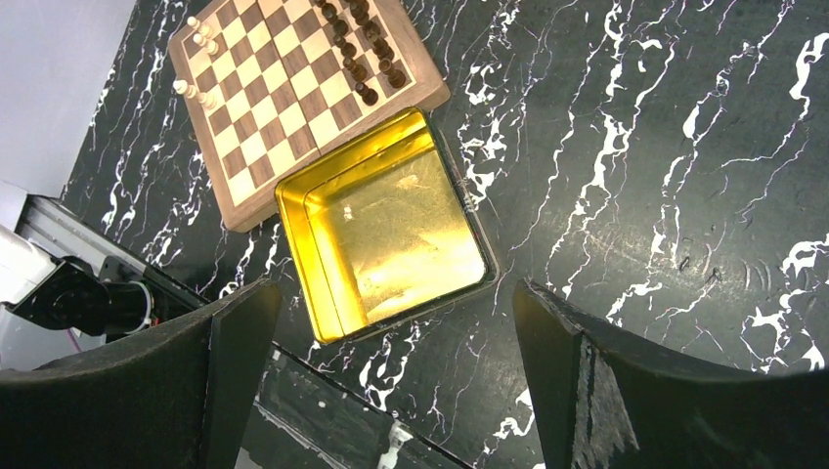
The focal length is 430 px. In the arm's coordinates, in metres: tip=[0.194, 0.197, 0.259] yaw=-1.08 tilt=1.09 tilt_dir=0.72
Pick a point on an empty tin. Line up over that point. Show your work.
Empty tin: at (390, 225)
Going straight down, the gripper lands at: (515, 301)
Offset right in the image ≈ -0.119 m
Offset up in the image ≈ 0.078 m
Image right, in the arm's axes = (cos(yaw), sin(yaw)) = (cos(-1.08), sin(-1.08)) = (0.471, -0.882)
Image up, in the arm's axes = (-sin(yaw), cos(yaw)) = (0.882, 0.471)
Move = offset right × image right + offset up × image up = -0.119 × (0.471, -0.882) + 0.078 × (0.882, 0.471) = (0.013, 0.142) m
Target = tip + move = (0.194, 0.197) + (0.013, 0.142) = (0.207, 0.339) m
Distance to move = √(0.013² + 0.142²) = 0.143 m
Lined up already (within 0.02 m)? 0.143 ≥ 0.02, so no
